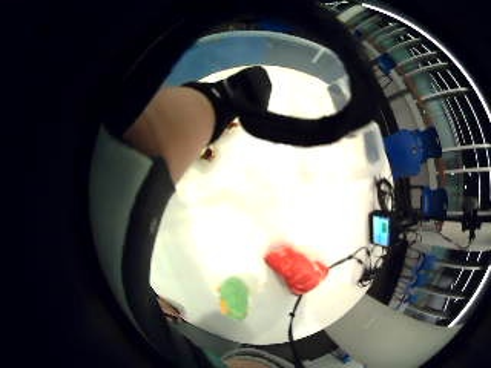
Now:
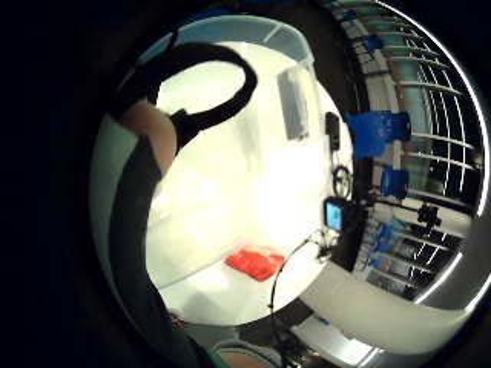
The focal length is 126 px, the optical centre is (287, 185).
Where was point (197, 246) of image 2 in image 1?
[237, 237]
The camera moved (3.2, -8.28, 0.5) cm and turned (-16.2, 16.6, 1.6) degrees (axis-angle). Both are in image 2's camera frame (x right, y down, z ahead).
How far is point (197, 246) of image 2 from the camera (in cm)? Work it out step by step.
Same point in image 1: (237, 237)
Lens distortion: too large to triangulate
Depth by eye ≈ 20.0 cm
